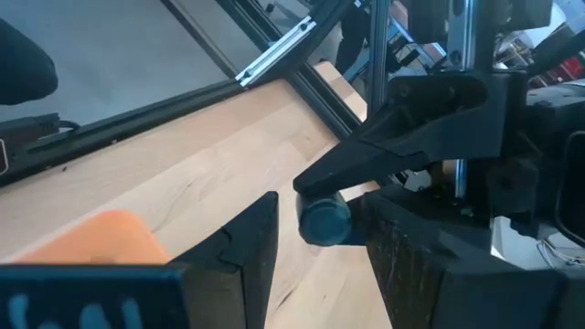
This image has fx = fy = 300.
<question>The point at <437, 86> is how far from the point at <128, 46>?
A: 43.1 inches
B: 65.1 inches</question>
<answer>B</answer>
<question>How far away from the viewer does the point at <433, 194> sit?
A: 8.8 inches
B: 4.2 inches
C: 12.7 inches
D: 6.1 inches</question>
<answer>D</answer>
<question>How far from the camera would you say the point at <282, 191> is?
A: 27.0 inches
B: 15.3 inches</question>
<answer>B</answer>
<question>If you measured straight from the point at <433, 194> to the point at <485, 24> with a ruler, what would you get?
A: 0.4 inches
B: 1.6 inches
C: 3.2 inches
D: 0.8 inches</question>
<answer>C</answer>
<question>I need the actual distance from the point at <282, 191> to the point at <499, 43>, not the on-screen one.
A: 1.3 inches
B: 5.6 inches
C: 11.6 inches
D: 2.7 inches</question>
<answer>C</answer>
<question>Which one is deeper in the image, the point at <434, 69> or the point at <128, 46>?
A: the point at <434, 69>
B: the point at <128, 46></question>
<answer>B</answer>
